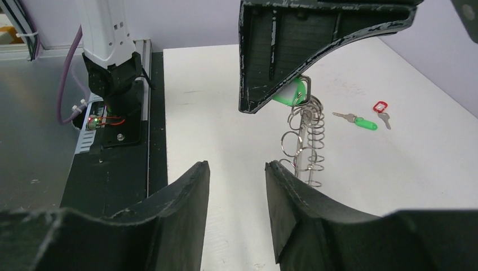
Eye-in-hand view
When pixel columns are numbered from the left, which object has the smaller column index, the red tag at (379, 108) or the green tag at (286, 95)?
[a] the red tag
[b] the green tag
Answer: b
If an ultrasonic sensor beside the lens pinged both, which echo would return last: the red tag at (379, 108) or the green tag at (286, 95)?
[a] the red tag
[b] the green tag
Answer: a
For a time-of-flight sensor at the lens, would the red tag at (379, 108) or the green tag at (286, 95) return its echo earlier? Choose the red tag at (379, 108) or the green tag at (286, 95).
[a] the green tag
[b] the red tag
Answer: a
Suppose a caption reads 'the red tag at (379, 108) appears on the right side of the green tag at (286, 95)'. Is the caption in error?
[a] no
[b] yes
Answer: a
